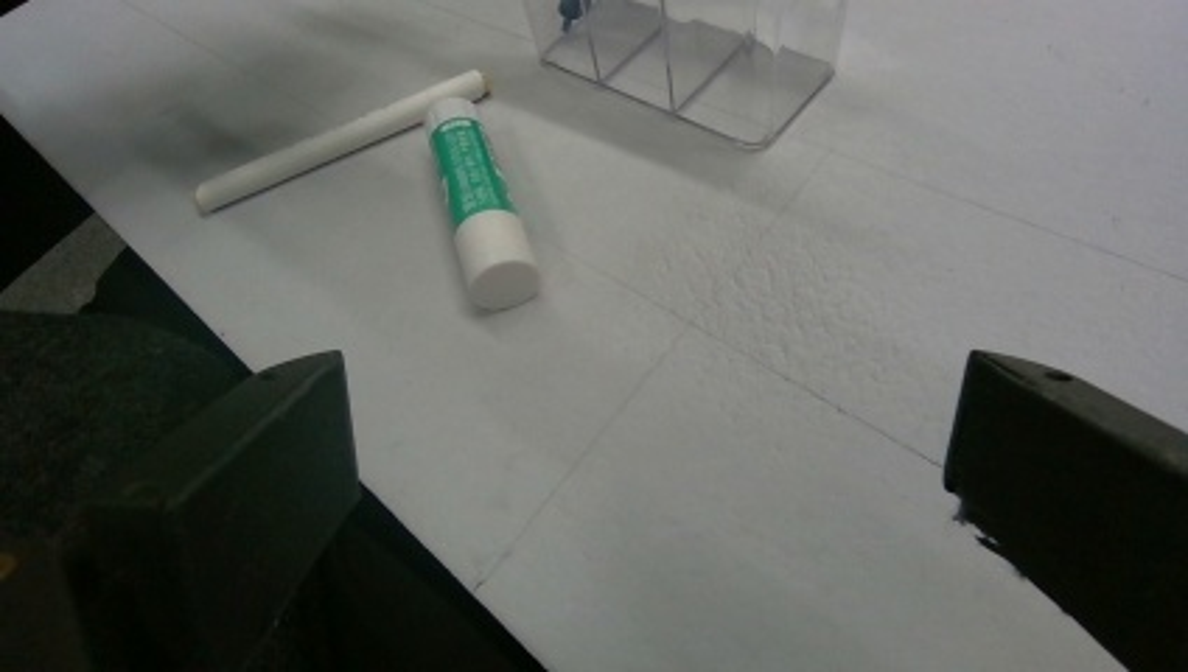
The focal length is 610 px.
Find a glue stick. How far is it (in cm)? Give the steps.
Location: (497, 259)
Endpoints: (450, 212), (506, 193)
Size in pixels = √((506 − 450)² + (212 − 193)²) = 59 px
True size ≈ 2.1 cm
Distance from the camera = focal length × true size ÷ size in pixels = 610 × 2.1 ÷ 59 = 21.7 cm
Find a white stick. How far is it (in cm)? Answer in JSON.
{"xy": [323, 147], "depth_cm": 27.9}
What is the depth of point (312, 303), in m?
0.24
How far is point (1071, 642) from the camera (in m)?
0.15
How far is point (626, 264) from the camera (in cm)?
22.5
